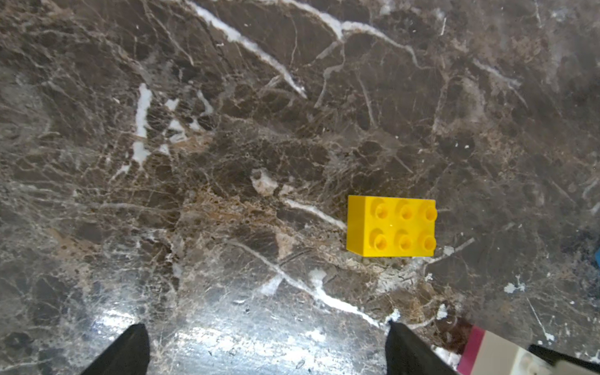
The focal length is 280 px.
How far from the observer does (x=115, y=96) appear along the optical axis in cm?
13.0

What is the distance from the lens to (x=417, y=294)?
19.8cm

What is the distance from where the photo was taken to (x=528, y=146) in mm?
235

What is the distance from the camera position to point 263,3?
158 millimetres

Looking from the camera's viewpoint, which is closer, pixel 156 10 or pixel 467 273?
pixel 156 10

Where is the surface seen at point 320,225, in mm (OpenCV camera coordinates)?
(11, 21, 172)

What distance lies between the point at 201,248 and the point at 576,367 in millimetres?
223

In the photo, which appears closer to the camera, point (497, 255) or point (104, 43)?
point (104, 43)

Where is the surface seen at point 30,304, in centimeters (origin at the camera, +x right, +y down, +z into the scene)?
(-12.8, 5.2, 11.7)

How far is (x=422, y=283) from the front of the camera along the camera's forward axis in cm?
19.9

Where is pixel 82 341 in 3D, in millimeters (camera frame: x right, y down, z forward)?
(-108, 72, 125)

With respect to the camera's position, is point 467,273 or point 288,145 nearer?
point 288,145

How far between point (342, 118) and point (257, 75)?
0.058 m

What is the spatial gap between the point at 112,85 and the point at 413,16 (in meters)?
0.193

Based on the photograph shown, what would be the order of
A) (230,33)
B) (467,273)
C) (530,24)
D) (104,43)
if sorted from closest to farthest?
(104,43)
(230,33)
(467,273)
(530,24)

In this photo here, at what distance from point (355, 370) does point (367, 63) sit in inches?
7.16

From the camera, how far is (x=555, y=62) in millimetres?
246

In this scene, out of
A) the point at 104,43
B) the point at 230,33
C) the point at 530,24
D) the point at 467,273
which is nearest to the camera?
the point at 104,43

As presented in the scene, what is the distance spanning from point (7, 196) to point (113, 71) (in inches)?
2.93

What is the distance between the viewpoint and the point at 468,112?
0.214m

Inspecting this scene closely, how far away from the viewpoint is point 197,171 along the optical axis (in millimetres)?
145

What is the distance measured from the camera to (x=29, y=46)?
116 millimetres

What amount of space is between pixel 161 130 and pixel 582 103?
0.326m
